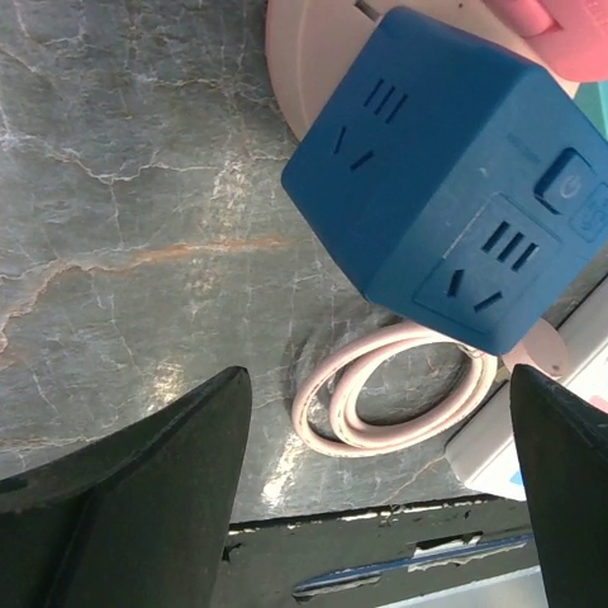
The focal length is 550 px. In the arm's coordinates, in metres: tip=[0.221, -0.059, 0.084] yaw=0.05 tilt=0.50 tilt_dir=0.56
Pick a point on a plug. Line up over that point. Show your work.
Plug: at (464, 193)
Spot straight below the gripper: (288, 243)
Gap right in the image ≈ 0.015 m
Gap up in the image ≈ 0.055 m
Image right, in the arm's axes = (cos(yaw), sin(yaw)) = (cos(0.05), sin(0.05)) = (0.999, 0.050)
Image up, in the arm's axes = (-sin(yaw), cos(yaw)) = (-0.050, 0.999)
Move = gap right · image right + gap up · image up = 0.015 · (0.999, 0.050) + 0.055 · (-0.050, 0.999) = (0.012, 0.056) m
New position = tip + move = (0.221, -0.059) + (0.012, 0.056) = (0.233, -0.003) m
Length of the move = √(0.012² + 0.056²) = 0.057 m
Lined up to begin with (within 0.02 m)? 0.057 ≥ 0.02, so no
